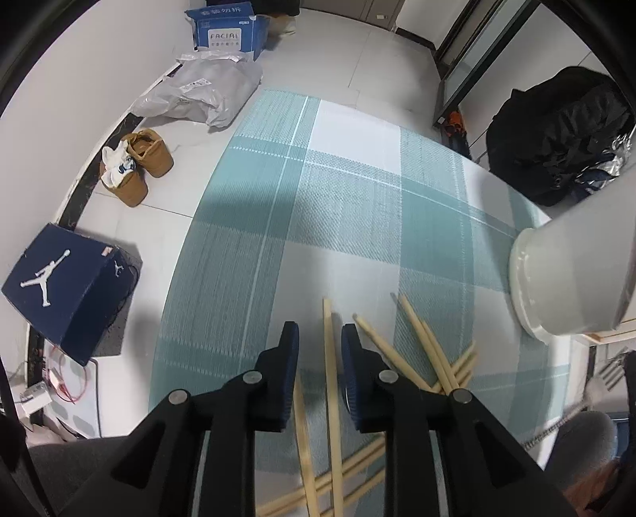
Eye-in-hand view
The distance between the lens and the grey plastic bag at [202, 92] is 50.9 centimetres.
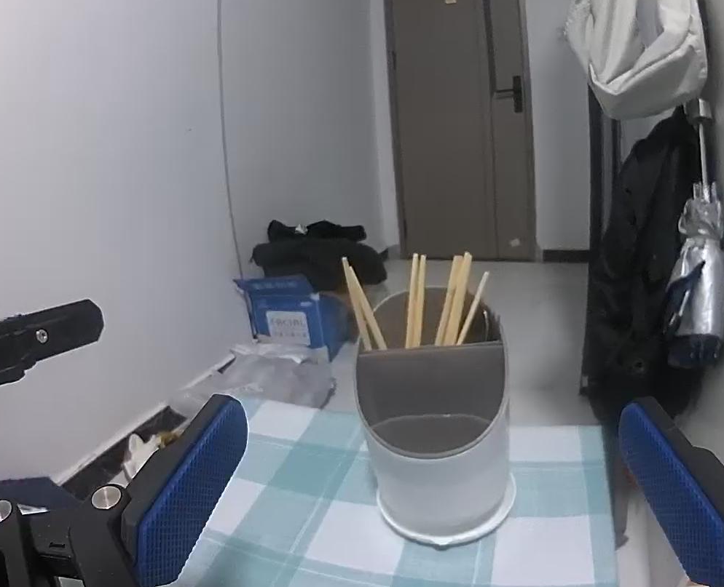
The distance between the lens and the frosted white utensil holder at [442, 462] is 27.1 centimetres.
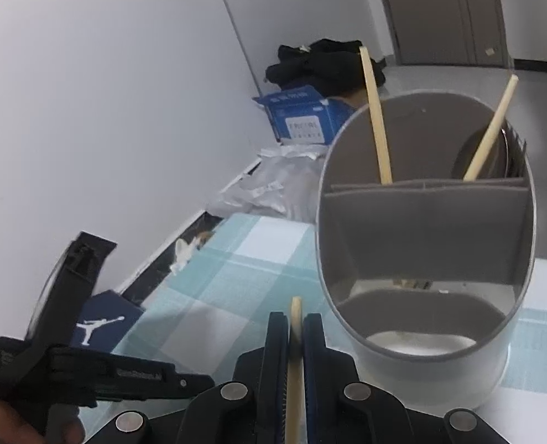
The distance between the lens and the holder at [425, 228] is 16.4 centimetres.
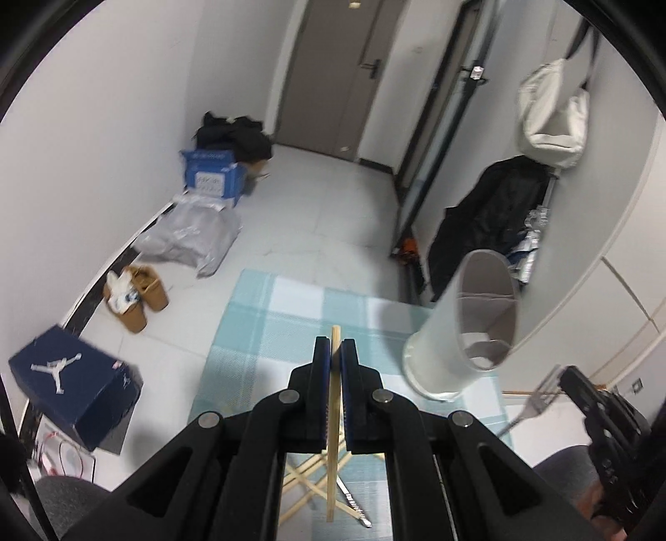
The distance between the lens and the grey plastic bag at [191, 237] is 82.0 centimetres.
